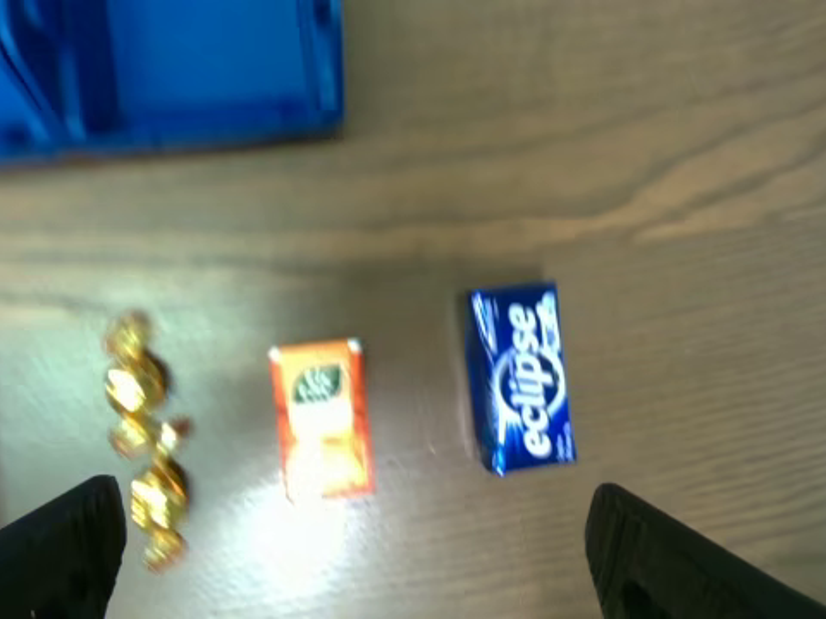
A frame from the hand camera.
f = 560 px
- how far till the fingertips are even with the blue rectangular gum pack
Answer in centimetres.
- 13.0 cm
